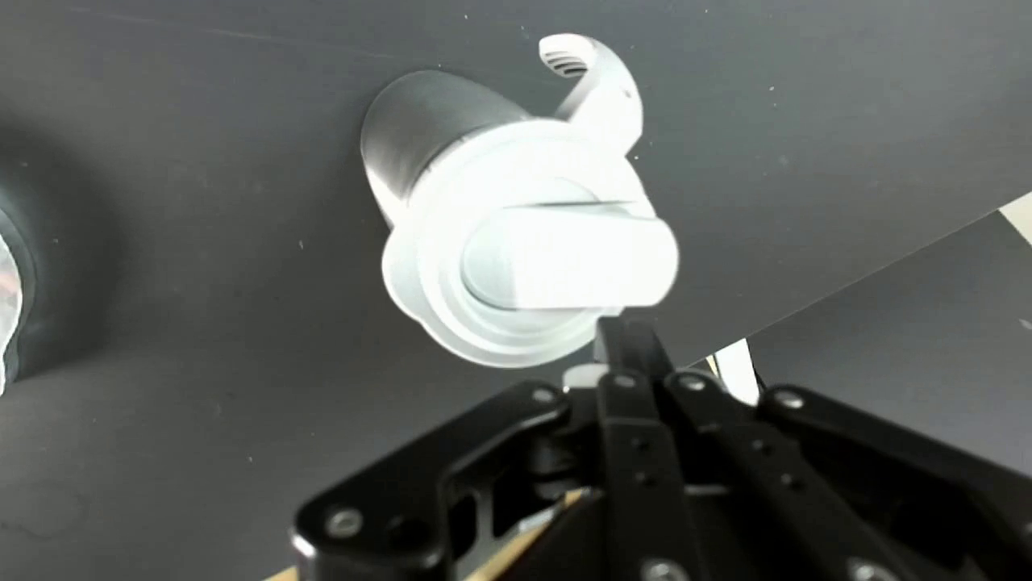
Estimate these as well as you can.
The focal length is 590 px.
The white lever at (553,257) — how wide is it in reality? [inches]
1.3 inches
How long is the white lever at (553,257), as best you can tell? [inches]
2.7 inches
